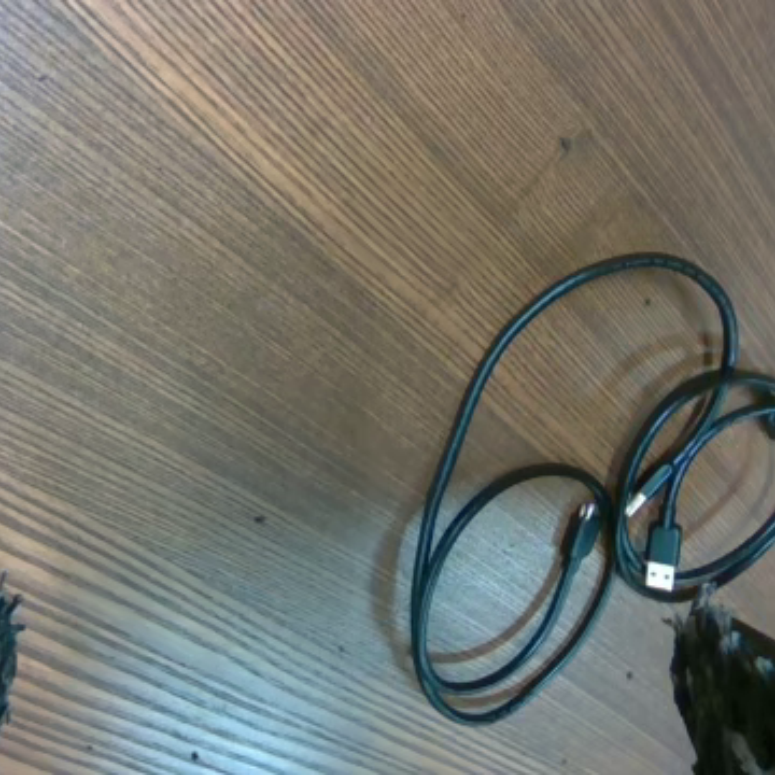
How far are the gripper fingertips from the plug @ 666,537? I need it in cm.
29.7 centimeters, roughly.
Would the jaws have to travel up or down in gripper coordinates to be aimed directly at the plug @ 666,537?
You'd move down.
